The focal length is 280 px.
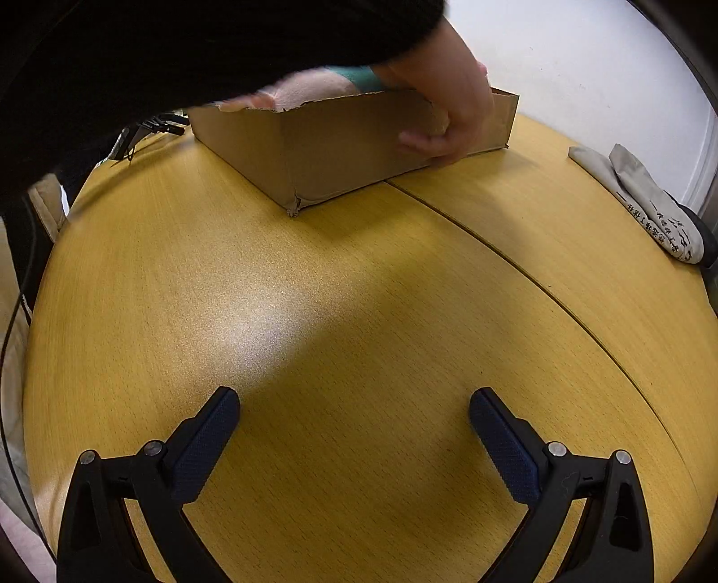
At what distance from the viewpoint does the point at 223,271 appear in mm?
171

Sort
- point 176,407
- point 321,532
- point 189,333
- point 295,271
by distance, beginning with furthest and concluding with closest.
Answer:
point 295,271 → point 189,333 → point 176,407 → point 321,532

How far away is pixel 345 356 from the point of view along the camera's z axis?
0.442 ft

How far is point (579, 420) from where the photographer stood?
106 mm

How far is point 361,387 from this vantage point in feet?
0.41

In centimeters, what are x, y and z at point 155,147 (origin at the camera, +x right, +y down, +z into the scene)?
(-44.1, -35.4, 41.0)

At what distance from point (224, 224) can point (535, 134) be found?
2.187 feet

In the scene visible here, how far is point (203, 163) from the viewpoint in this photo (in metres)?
0.29

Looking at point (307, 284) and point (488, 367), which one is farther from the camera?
point (307, 284)

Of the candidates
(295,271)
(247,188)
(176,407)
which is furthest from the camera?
(247,188)

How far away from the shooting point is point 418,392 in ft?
0.40

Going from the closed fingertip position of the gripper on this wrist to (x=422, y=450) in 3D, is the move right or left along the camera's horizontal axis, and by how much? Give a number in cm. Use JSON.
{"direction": "right", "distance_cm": 2.7}

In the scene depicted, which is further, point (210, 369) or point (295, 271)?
point (295, 271)

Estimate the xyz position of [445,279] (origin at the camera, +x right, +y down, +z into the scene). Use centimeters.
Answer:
(5.5, -1.8, 16.6)

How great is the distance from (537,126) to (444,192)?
2.147 feet

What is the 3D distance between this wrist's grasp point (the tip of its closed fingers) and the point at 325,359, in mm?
21

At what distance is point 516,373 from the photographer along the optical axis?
126 mm

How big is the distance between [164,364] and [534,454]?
0.18 m

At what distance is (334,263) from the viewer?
174 millimetres

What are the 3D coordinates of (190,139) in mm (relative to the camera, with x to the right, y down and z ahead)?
(-321, -327, 389)

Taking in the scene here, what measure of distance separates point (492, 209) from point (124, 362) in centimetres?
31.0

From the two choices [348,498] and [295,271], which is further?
[295,271]

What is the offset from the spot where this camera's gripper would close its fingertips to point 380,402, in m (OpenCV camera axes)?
(0.010, 0.006, -0.009)

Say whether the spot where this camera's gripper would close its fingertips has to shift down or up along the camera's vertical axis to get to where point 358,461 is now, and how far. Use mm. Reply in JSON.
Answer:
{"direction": "down", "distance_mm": 28}

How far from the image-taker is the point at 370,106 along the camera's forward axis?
17.0 centimetres

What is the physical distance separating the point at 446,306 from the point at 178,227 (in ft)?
0.77

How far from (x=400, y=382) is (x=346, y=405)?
27 mm
